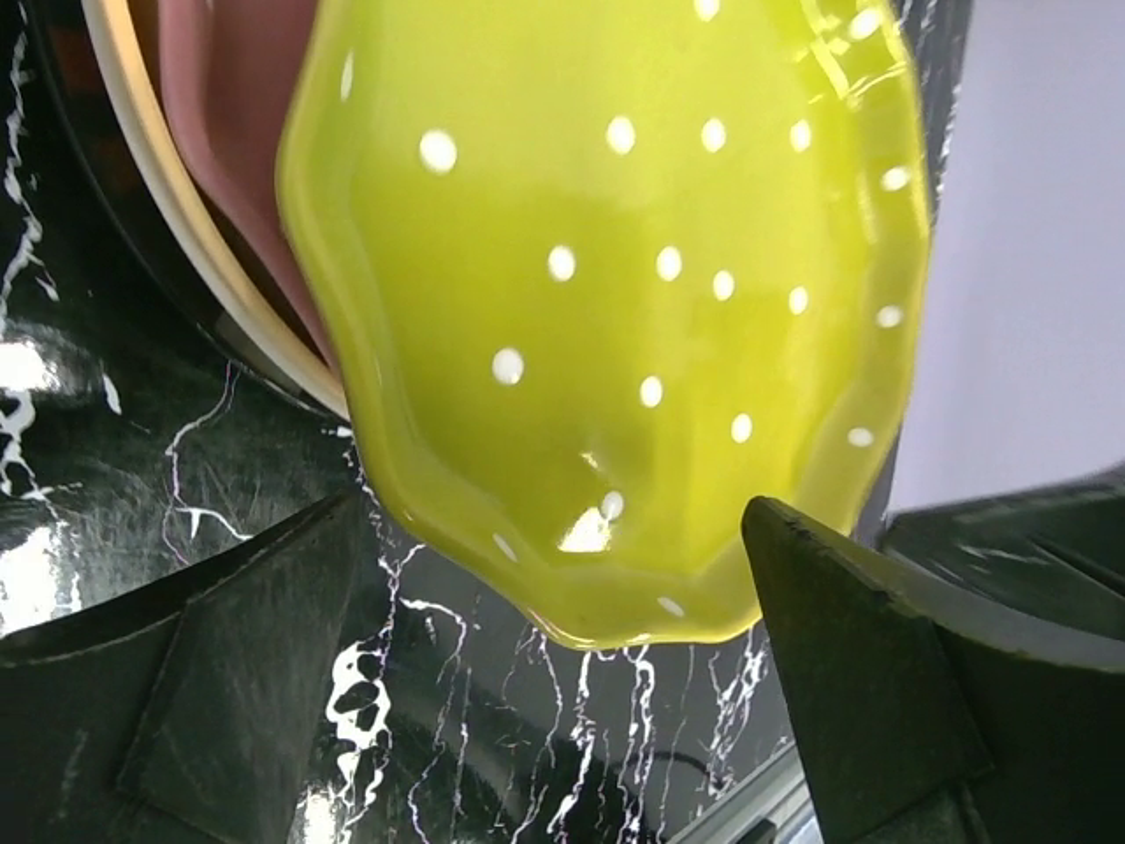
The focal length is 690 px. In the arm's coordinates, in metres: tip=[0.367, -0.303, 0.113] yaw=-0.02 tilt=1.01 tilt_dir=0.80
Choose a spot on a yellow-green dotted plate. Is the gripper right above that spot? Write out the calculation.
Yellow-green dotted plate: pixel (610, 241)
Where the gripper would land: (538, 511)
Error right in the picture ~ 0.022 m
Error up in the picture ~ 0.059 m
Picture right, in the arm's axes = (cos(yaw), sin(yaw)) = (cos(-0.02), sin(-0.02)) = (1.000, -0.020)
Picture up, in the arm's axes = (-sin(yaw), cos(yaw)) = (0.020, 1.000)
Move = error right * picture right + error up * picture up = 0.022 * (1.000, -0.020) + 0.059 * (0.020, 1.000) = (0.023, 0.059) m
Target = tip + move = (0.367, -0.303) + (0.023, 0.059) = (0.390, -0.244) m
Length of the move = sqrt(0.023**2 + 0.059**2) = 0.063 m
Lined up (within 0.02 m)? 0.063 >= 0.02, so no
